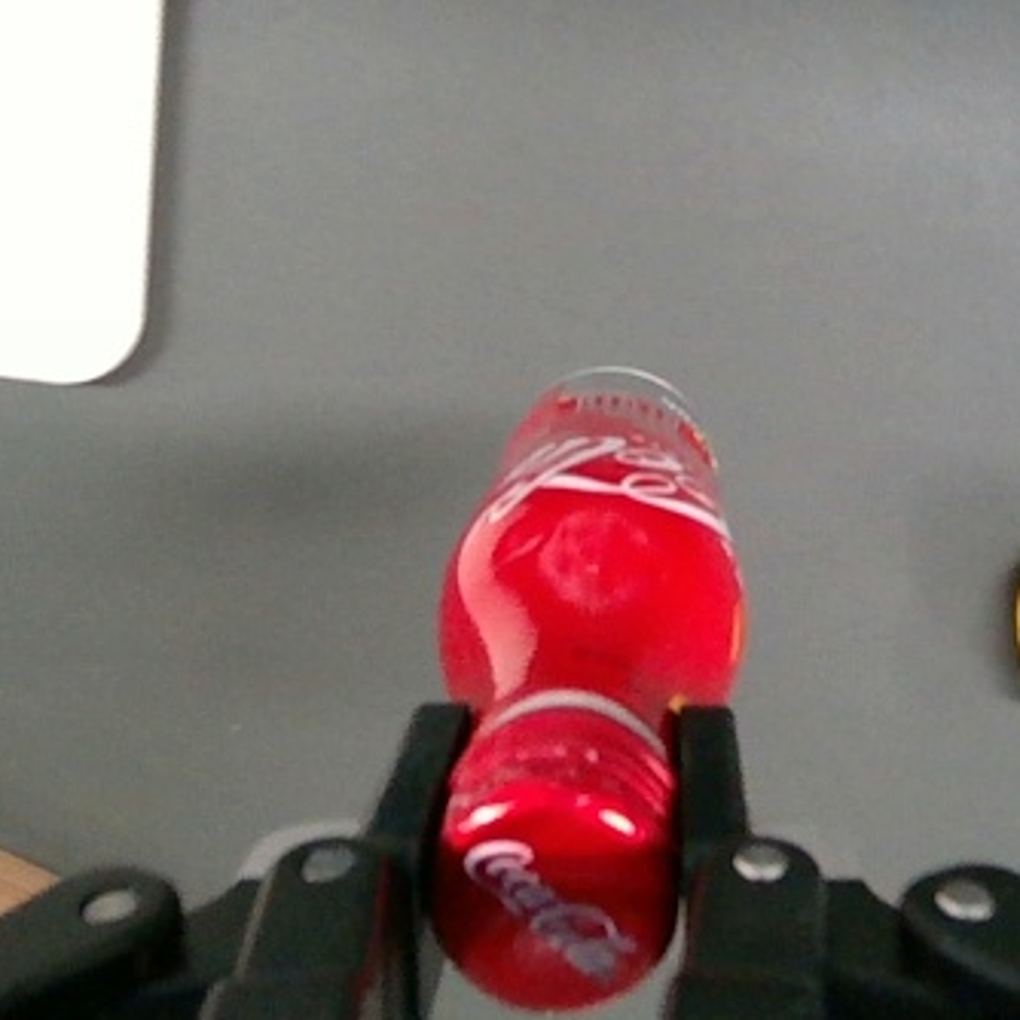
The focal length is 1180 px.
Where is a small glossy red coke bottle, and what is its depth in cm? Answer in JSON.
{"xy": [578, 670], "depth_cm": 14.5}
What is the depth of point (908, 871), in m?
0.579
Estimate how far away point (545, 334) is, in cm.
53.5
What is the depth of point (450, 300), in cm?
53.1
